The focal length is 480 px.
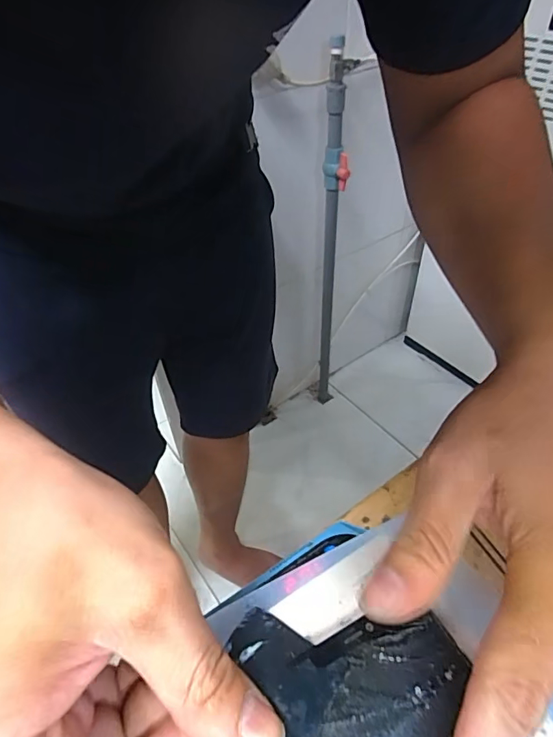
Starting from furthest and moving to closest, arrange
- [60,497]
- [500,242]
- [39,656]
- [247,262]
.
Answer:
[247,262] → [500,242] → [60,497] → [39,656]

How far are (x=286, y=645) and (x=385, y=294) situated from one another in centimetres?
130.4

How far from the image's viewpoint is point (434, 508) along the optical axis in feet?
0.571

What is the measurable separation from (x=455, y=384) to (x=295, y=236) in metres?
0.612

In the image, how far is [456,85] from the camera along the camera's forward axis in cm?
30.1

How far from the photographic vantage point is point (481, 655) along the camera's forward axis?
143 millimetres

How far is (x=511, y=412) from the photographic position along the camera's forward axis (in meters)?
0.178

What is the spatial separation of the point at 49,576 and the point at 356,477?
42.20 inches

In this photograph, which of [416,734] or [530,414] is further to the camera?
[530,414]

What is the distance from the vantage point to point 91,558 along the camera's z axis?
0.137 meters

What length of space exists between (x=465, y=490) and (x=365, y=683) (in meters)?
0.075

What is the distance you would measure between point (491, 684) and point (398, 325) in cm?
138.4

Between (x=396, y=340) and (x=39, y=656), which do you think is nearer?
(x=39, y=656)

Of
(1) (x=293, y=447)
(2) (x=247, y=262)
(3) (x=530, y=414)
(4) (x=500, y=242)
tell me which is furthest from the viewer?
(1) (x=293, y=447)

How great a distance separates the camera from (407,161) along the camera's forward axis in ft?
1.125

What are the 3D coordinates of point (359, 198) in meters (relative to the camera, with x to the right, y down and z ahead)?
(0.196, -0.403, 1.131)

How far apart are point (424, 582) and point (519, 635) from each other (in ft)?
0.102

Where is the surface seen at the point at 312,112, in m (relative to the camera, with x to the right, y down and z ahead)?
(0.065, -0.463, 0.861)

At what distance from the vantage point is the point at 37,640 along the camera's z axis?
124 mm

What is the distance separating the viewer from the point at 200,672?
142 mm

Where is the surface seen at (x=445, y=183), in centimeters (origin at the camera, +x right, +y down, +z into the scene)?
(10.5, -11.5, 29.6)

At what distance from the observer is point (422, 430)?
48.83 inches

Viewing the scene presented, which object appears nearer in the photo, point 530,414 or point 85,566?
point 85,566
